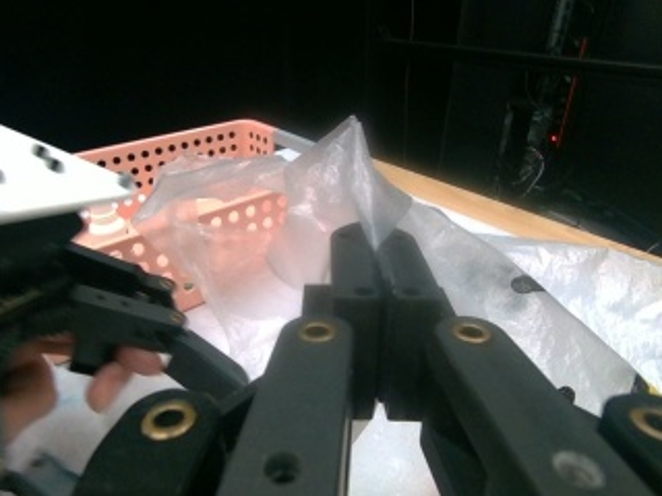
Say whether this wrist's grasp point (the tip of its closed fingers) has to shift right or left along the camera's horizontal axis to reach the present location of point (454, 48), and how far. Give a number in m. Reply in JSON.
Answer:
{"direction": "right", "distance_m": 0.312}

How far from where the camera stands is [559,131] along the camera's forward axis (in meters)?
1.876

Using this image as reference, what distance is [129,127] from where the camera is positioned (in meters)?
0.962

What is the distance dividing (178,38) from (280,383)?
107.8cm

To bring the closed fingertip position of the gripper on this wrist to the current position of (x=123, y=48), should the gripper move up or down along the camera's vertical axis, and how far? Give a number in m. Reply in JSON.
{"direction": "up", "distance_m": 0.408}

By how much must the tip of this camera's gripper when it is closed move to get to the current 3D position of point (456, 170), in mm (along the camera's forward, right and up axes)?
(1668, 487, 314)

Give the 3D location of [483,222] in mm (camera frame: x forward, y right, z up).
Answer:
(503, 170, 29)

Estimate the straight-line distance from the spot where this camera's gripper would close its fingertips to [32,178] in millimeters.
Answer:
124

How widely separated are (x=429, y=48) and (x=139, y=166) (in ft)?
3.280

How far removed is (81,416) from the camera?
0.271 m

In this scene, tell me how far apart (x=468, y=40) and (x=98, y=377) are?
1.561m

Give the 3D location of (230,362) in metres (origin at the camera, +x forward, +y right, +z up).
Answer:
(0.201, -0.045, -0.051)

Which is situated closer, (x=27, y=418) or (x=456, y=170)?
(x=27, y=418)

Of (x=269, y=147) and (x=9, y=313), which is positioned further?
(x=269, y=147)

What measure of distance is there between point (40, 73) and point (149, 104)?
8.28 inches

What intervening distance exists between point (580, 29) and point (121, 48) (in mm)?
1616

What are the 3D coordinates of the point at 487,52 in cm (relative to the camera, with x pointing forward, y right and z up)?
(109.4, 38.2, 47.9)

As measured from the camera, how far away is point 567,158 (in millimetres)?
1915

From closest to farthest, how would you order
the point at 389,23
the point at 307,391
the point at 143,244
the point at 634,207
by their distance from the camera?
1. the point at 307,391
2. the point at 143,244
3. the point at 389,23
4. the point at 634,207

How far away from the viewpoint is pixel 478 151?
171.9 cm

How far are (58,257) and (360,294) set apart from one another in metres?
0.158

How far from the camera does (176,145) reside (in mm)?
497

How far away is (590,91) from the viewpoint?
178.3 centimetres

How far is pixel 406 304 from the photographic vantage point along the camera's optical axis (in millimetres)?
79

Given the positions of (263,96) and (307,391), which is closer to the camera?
(307,391)

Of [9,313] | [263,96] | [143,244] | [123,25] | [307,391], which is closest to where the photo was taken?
[307,391]

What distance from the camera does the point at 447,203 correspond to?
55.4 cm
